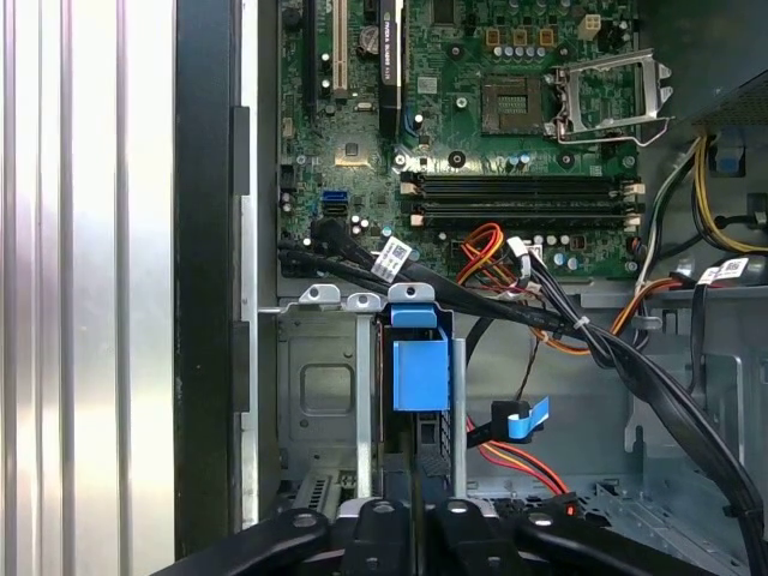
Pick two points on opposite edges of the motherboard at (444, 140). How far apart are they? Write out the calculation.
Actual size ≈ 23.5 cm
Edge pixels: (280, 140), (630, 140)
Size in the image = 630 - 280 = 350 px
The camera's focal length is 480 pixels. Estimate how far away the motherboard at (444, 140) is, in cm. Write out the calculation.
Distance from the camera = focal length * actual size / size in the image = 480 * 23.5 / 350 = 32.2 cm
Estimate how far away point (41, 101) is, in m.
0.334
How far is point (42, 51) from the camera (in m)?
0.334
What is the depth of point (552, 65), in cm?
32.3
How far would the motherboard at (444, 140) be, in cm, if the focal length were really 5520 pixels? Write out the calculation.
Distance from the camera = focal length * actual size / size in the image = 5520 * 23.5 / 350 = 370.6 cm
